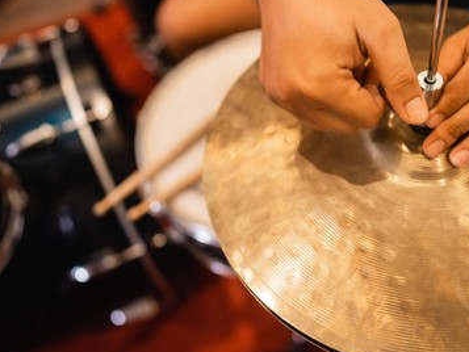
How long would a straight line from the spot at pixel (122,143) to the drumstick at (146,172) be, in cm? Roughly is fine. ~13 cm
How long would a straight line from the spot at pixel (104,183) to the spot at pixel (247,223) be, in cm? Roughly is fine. ~41 cm
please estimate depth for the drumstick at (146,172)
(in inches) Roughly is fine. ~30 in
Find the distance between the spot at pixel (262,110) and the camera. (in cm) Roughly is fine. ~54 cm
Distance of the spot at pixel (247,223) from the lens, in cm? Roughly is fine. ~49 cm
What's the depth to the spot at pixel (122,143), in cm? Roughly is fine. ~86 cm
